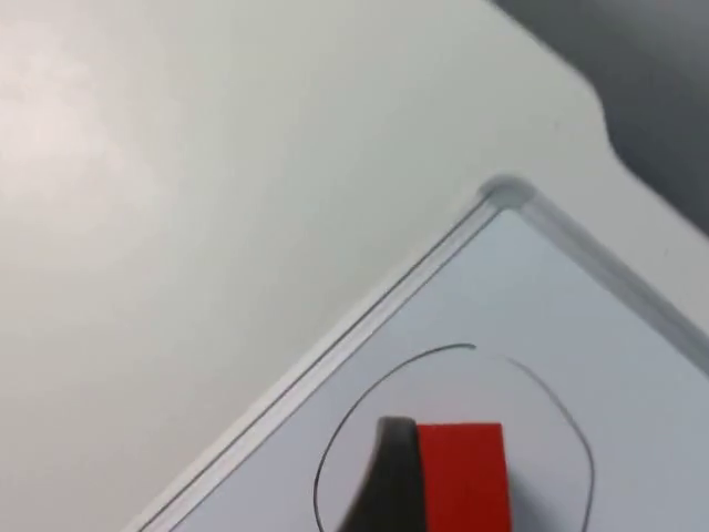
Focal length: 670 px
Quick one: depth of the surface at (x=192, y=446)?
approx. 349 mm
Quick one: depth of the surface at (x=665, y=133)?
approx. 461 mm
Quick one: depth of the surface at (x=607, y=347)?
approx. 361 mm
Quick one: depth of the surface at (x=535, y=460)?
approx. 342 mm
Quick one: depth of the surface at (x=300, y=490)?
approx. 337 mm
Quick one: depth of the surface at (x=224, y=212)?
approx. 392 mm
